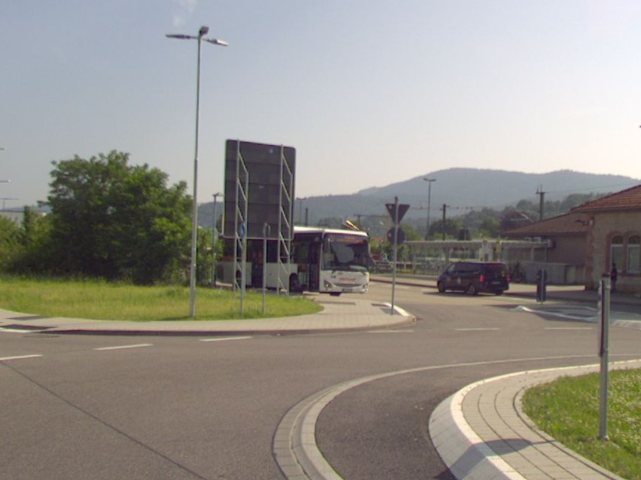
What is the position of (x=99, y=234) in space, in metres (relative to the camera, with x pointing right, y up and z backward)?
(-11.73, 0.27, -42.35)

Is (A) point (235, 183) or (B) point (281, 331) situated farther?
(A) point (235, 183)

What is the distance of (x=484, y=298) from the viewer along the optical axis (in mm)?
41728

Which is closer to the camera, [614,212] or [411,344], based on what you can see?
[411,344]

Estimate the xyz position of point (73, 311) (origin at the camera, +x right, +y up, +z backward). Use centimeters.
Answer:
(-784, -223, -2536)

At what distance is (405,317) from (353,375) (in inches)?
596

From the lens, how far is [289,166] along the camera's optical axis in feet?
103

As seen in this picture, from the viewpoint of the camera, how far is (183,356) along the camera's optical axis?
15.3 m

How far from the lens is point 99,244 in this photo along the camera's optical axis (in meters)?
43.0

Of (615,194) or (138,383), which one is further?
(615,194)

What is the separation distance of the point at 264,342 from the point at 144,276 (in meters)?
21.9

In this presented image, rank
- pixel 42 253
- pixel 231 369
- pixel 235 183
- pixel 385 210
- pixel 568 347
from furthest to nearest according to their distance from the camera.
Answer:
pixel 42 253 > pixel 235 183 > pixel 385 210 > pixel 568 347 > pixel 231 369

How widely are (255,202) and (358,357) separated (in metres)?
16.0

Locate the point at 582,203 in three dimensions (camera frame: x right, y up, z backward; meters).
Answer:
(14.98, 2.03, -44.43)

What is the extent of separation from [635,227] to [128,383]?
35.8 meters

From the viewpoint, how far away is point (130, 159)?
4436 cm

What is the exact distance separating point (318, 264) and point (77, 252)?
13539 mm

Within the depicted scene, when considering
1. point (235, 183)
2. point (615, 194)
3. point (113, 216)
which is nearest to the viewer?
point (235, 183)

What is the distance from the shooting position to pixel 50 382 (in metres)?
11.2

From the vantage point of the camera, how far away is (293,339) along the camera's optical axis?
19.5 m

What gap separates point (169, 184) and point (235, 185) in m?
12.8

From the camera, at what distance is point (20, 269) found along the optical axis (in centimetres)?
4635

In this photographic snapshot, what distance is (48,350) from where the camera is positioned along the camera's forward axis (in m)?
16.1
